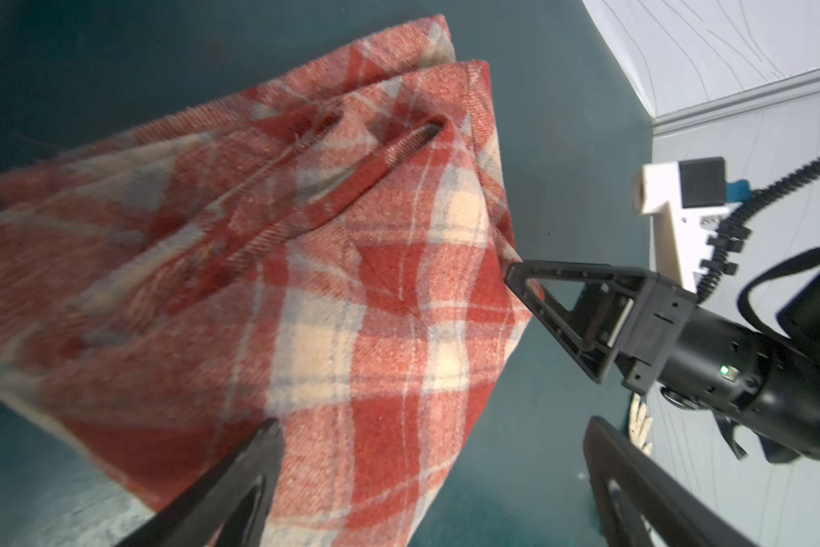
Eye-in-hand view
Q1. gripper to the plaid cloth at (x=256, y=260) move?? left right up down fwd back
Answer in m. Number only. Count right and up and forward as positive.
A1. -0.068, 0.035, 0.047

